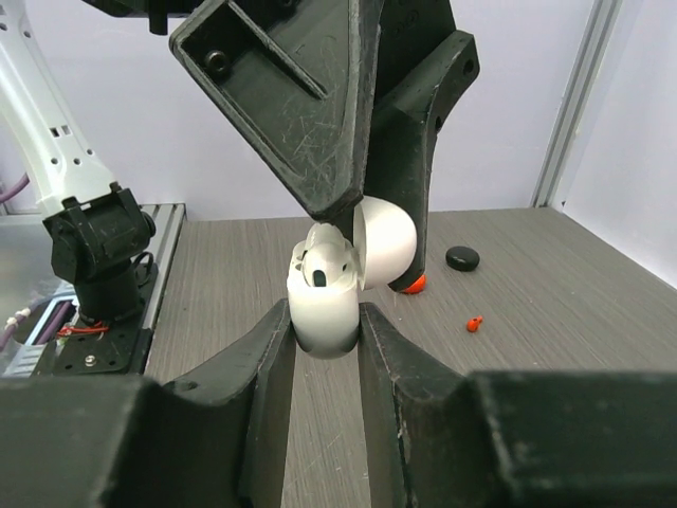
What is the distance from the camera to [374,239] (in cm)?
11.7

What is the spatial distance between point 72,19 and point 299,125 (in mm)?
655

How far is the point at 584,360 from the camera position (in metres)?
0.46

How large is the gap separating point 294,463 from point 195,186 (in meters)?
0.53

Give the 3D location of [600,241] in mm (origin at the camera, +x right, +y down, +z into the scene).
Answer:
(456, -29, 701)

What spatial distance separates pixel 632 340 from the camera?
48.9 centimetres

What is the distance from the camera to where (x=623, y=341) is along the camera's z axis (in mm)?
486

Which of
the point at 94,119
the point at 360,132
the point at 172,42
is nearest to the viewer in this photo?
the point at 360,132

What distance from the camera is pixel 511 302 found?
54.3 cm

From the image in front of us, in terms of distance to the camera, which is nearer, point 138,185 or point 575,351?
point 575,351

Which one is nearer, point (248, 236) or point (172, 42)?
point (172, 42)

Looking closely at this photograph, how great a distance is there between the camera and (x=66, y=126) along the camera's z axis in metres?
0.38

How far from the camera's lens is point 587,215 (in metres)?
0.77

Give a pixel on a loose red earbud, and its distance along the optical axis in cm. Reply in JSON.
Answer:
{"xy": [475, 323], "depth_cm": 48.9}

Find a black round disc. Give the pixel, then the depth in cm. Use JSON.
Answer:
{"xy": [462, 257], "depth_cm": 60.0}

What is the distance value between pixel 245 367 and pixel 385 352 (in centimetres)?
3.1

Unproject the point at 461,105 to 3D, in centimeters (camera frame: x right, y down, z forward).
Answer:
(22.7, -27.0, 72.8)

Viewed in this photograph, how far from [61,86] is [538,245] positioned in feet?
2.58

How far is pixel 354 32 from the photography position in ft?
0.37

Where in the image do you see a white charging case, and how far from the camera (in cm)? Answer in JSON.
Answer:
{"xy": [326, 307], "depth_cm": 11.3}
